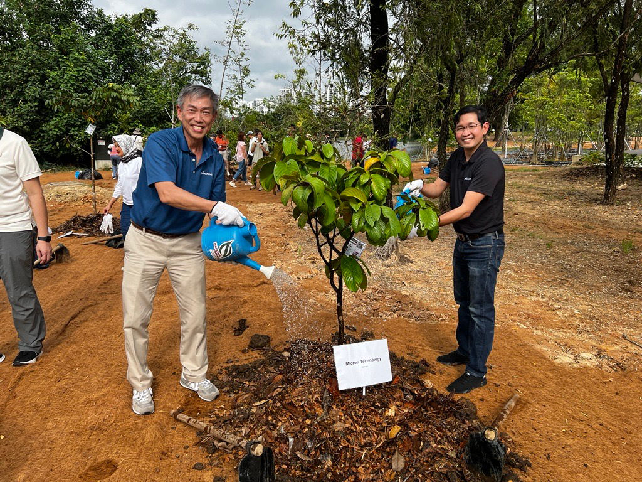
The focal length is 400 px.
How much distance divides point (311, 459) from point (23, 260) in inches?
94.4

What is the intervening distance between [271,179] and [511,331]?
2805 mm

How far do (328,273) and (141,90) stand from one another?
1767 centimetres

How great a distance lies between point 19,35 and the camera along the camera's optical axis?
15.8 metres

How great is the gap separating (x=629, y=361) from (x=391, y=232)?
104 inches

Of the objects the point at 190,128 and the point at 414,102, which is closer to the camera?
the point at 190,128

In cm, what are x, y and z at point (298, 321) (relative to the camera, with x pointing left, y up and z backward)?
(21, -74, -374)

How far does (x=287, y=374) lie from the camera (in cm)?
266

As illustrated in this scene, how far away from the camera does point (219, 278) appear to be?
495 cm

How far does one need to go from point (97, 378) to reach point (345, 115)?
308 cm

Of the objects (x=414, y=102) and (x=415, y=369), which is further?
(x=414, y=102)

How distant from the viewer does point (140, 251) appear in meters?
2.38

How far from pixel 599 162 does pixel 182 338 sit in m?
15.8

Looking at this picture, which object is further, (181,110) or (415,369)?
(415,369)

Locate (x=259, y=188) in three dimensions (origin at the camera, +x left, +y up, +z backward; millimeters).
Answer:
(1845, 1580, -12219)

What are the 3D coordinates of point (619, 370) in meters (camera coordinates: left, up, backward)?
(-2.27, -0.99, -3.09)

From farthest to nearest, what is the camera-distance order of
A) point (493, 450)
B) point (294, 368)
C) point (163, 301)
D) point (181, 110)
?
point (163, 301)
point (294, 368)
point (181, 110)
point (493, 450)

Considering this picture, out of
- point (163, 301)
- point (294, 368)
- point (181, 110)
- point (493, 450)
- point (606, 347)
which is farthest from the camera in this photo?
point (163, 301)

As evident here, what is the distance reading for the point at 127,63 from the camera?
56.9 feet

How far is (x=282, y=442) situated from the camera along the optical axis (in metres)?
2.19

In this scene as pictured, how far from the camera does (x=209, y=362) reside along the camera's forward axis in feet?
10.1

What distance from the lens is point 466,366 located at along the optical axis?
2.84m

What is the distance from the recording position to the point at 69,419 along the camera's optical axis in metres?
2.44
